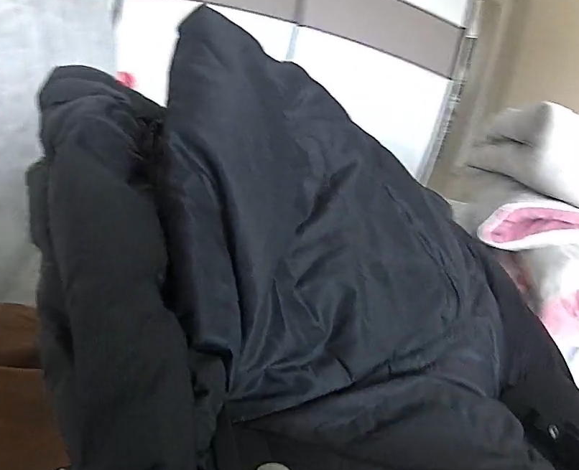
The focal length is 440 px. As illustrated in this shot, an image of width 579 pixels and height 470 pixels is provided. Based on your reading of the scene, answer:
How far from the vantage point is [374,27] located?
6.209ft

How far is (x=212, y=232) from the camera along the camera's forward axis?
0.111 meters

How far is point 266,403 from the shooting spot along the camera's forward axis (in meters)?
0.140

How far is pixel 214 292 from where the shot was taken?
10.4cm

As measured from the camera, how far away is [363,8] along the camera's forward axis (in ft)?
6.093

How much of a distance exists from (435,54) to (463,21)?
269 millimetres

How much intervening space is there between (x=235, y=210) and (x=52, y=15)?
72.2cm

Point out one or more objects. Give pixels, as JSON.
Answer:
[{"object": "large dark navy padded jacket", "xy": [293, 261]}]

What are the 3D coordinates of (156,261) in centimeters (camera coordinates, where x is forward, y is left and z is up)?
(9.6, 2.9, -0.6)

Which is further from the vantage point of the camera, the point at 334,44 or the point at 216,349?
the point at 334,44

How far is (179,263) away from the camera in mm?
101

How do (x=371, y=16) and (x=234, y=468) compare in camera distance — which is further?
(x=371, y=16)

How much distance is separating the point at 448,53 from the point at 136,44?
1504mm

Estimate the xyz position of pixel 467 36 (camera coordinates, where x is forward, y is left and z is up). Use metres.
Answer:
(1.957, -0.950, 0.994)

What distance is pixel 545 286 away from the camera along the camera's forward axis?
61.1 cm

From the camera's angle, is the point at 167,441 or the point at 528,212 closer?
the point at 167,441

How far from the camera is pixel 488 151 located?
823 mm

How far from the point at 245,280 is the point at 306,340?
46 millimetres
